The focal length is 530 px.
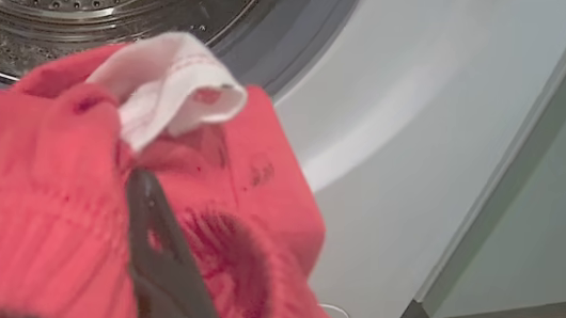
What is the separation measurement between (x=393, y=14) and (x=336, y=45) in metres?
0.04

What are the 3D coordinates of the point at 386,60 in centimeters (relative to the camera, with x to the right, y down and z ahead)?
(6.3, -6.4, 36.2)

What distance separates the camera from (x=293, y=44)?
1.089 ft

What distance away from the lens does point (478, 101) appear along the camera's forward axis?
0.39m

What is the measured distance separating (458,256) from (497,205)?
0.236ft

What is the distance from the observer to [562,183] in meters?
0.49

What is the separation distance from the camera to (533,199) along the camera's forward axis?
19.57 inches

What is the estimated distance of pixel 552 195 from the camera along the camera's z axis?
0.50 metres

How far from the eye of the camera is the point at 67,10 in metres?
0.63

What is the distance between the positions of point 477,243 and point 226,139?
1.468 feet

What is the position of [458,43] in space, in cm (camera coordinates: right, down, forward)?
(10.4, -7.1, 35.5)

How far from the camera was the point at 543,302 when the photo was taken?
653mm

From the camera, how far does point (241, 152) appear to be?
0.416 feet

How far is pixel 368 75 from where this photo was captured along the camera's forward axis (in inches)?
14.45

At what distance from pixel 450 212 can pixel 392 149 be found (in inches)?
4.15

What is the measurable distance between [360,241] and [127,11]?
41.8cm

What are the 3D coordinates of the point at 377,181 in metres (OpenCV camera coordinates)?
(0.065, 0.016, 0.417)

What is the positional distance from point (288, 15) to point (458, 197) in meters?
0.22
